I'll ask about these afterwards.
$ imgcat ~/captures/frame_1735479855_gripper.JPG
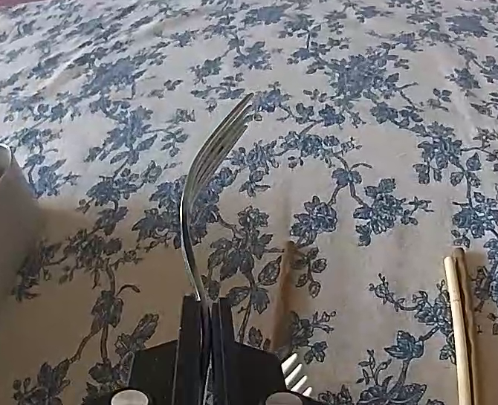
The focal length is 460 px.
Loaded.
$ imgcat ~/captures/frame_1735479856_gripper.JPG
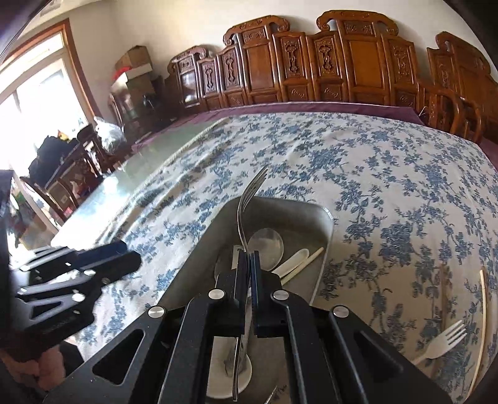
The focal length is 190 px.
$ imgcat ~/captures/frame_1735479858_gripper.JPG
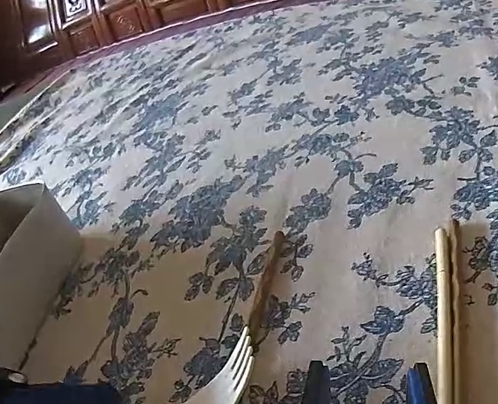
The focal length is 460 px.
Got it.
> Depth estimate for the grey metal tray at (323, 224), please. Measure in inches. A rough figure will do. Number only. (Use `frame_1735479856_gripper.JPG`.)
7
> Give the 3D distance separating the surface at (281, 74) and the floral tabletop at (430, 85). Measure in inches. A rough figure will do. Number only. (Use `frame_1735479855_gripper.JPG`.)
5
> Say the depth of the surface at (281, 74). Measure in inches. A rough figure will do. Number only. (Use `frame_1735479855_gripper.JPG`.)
15
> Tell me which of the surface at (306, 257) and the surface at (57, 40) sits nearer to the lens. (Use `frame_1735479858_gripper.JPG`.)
surface at (306, 257)
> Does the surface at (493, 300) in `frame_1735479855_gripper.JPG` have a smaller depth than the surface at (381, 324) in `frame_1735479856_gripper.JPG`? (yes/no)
no
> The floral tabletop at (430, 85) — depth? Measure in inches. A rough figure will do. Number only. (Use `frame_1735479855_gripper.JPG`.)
14
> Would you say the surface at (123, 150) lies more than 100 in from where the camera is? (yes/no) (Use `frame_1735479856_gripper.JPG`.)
no
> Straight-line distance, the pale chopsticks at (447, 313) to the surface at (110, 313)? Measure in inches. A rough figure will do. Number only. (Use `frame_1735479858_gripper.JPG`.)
7
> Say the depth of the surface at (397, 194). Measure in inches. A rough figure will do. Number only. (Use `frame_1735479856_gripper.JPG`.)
9
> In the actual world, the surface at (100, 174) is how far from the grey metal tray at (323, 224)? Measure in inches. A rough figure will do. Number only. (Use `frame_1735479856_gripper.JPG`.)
62
